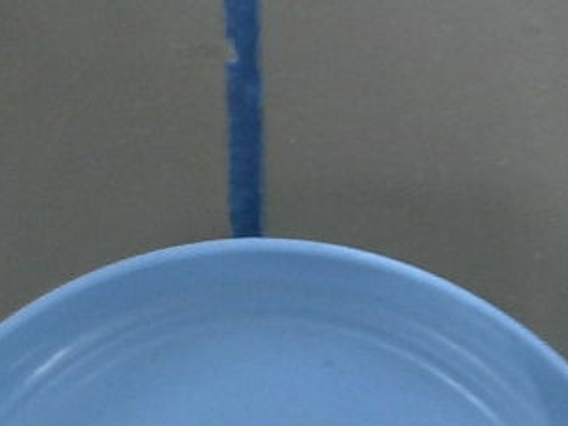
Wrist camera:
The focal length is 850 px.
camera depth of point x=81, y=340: 0.22 meters
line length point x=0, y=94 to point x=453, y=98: 0.12 meters
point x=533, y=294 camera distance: 0.22 meters
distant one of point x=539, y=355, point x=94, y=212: point x=94, y=212
